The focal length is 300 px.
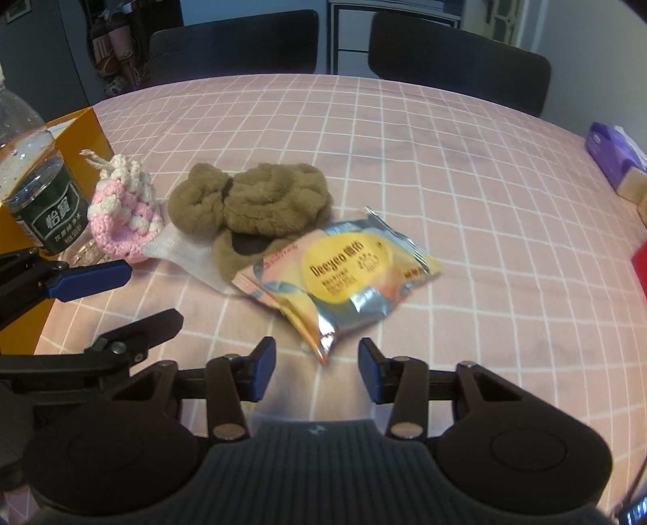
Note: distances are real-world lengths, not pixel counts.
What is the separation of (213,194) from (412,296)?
0.560ft

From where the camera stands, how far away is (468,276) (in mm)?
235

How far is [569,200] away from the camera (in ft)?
0.991

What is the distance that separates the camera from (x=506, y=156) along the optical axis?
1.129 ft

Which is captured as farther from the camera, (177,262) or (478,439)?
(177,262)

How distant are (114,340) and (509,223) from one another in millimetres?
342

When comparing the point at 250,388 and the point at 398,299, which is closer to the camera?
the point at 250,388

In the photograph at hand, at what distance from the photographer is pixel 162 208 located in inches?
11.19

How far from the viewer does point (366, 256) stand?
0.216 metres

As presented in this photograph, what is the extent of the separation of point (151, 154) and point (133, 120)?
174mm

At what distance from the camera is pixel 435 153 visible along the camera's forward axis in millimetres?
336

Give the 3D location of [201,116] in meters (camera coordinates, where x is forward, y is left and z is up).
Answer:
(0.400, 0.185, 0.241)

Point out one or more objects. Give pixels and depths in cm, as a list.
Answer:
- foil snack packet (339,275): 20.9 cm

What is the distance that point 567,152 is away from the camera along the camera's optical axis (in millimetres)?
378

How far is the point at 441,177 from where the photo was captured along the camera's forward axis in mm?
309

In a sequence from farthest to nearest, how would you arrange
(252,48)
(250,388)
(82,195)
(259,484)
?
(252,48), (82,195), (250,388), (259,484)

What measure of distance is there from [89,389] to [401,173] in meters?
0.324

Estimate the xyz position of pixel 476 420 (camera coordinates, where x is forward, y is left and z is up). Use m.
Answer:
(0.054, -0.034, -0.032)
